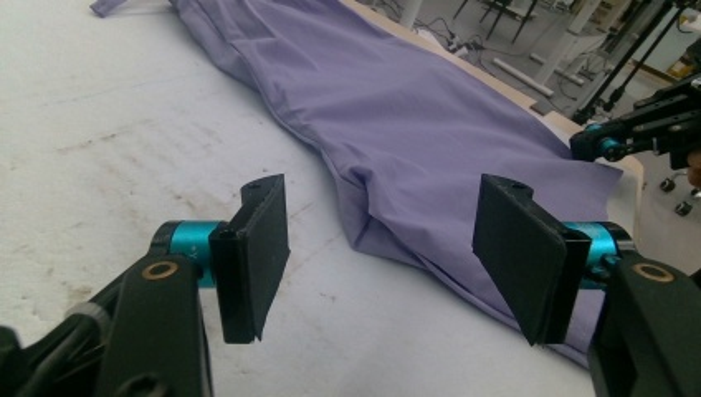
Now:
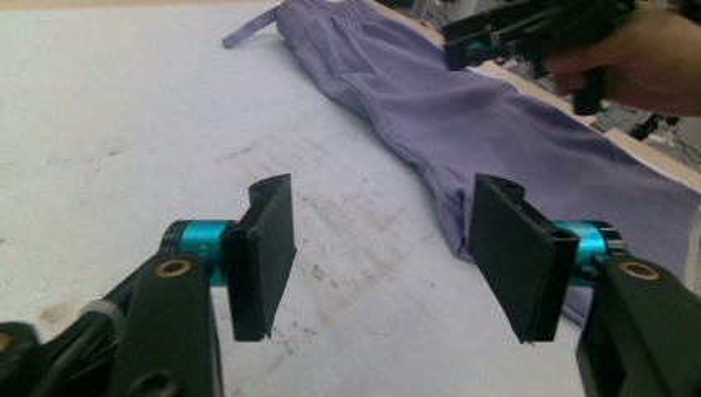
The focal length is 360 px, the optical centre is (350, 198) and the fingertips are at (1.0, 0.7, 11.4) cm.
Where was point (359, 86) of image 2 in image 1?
[252, 54]
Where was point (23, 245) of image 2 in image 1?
out of view
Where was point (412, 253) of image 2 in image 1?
[316, 257]
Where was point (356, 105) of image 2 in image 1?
[248, 76]
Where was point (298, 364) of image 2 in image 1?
out of view
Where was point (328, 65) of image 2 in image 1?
[219, 30]
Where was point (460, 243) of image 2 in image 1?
[359, 235]
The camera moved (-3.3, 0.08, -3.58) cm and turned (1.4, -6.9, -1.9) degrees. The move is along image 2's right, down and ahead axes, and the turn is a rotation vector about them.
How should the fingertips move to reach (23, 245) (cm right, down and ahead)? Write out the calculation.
Match in image 1: out of view, so can't triangulate
Depth ≈ 15.4 cm
Right of the camera = (x − centre x) × depth / focal length = (23 − 350) × 15.4 / 360 = -14.0 cm
Down from the camera = (y − centre y) × depth / focal length = (245 − 198) × 15.4 / 360 = 2.0 cm
From the fingertips = (right, down, depth) − fingertips = (-14.0, 2.0, 15.4) − (1.0, 0.7, 11.4) = (-15.0, 1.3, 4.0) cm
Between the fingers? no
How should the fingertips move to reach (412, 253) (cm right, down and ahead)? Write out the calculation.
Match in image 1: (316, 257)
Lens distortion: small
Without the rotation = (316, 257) rotated by (-1.4, 6.9, 1.9) degrees = (357, 265)
Shift in x = 357 − 412 = -55 px
Pixels from centre = 357 − 350 = 7 px
Depth = (focal length × move right − pixels from centre × move ahead) / shift = (360 × (-3.3) − 7 × (-3.58)) / (-55) = (-1188 − (-25.06)) / (-55) = -1162.94 / (-55) = 21.1 cm
Right of the camera = (x − centre x) × depth / focal length = (412 − 350) × 21.1 / 360 = 3.6 cm
Down from the camera = (y − centre y) × depth / focal length = (253 − 198) × 21.1 / 360 = 3.2 cm
From the fingertips = (right, down, depth) − fingertips = (3.6, 3.2, 21.1) − (1.0, 0.7, 11.4) = (2.6, 2.5, 9.7) cm
Between the fingers? no
